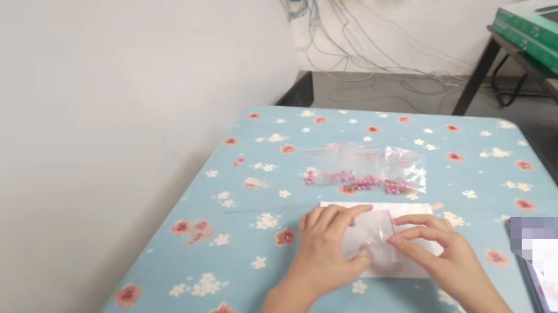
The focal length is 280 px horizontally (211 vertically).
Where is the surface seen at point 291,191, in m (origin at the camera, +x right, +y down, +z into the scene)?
(0.025, 0.073, 0.473)

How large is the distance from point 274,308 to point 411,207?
24.3 centimetres

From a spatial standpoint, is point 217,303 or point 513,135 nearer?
point 217,303

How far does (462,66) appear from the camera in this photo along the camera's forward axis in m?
1.738

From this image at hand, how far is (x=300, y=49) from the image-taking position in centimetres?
187.2

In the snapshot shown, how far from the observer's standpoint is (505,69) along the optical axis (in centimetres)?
156.2

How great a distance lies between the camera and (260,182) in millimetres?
500

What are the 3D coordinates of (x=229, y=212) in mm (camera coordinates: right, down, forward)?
(-68, 108, 464)

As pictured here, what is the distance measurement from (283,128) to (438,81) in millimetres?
1754

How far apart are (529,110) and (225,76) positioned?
164.1cm

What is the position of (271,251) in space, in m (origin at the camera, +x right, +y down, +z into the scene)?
(-0.004, 0.166, 0.408)

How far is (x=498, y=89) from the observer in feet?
5.241

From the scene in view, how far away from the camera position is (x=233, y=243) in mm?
427

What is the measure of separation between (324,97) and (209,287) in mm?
1663

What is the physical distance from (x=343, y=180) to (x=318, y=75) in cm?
173.2

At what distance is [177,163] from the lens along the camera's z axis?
81.1 centimetres

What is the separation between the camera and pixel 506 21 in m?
0.701

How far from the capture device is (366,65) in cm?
188.4

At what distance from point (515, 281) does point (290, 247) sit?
0.931 feet
